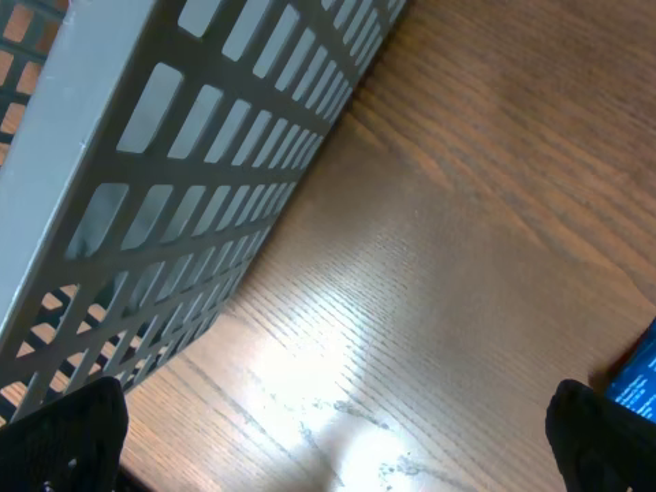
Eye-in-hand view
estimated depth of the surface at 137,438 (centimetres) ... 42.1
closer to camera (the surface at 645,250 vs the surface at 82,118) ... surface at 82,118
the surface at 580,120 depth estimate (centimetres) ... 29.9
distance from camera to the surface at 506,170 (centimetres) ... 31.4
